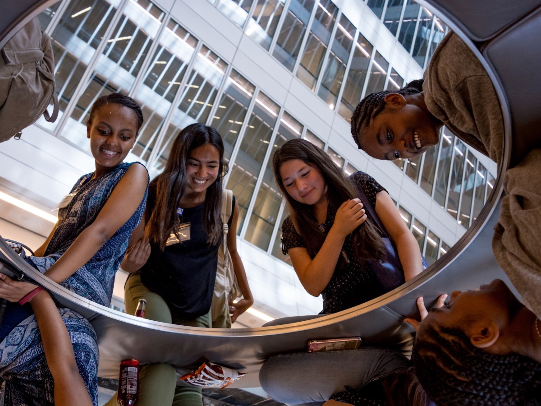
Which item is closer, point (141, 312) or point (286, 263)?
point (141, 312)

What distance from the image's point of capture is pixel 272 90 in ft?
15.6

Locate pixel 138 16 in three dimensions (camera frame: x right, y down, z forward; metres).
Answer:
(-1.28, -1.82, 4.69)

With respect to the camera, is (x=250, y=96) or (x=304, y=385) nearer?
(x=304, y=385)

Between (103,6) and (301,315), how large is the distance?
12.3 ft

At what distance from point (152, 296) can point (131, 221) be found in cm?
41

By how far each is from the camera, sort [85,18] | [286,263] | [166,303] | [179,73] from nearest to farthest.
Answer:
[166,303], [286,263], [85,18], [179,73]

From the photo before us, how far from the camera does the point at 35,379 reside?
4.18 ft

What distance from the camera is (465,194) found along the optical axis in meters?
1.53

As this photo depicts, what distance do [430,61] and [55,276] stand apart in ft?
3.71

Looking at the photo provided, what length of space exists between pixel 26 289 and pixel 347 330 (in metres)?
0.95

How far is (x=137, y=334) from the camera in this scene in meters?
1.59

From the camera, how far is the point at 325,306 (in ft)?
5.43

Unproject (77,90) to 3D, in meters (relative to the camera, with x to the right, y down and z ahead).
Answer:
(-1.26, -0.73, 3.15)

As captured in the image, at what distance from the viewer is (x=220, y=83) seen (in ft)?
17.1

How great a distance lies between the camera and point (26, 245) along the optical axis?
61.6 inches

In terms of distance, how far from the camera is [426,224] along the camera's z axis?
1835 millimetres

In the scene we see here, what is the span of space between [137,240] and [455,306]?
1.19 metres

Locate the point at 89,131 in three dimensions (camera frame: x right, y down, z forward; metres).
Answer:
(-0.62, -0.25, 1.66)

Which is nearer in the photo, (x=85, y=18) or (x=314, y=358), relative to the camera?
(x=314, y=358)

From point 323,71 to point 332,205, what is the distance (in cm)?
245

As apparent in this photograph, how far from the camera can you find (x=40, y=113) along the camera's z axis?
1.30m

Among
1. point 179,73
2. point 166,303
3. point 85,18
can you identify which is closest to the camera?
point 166,303
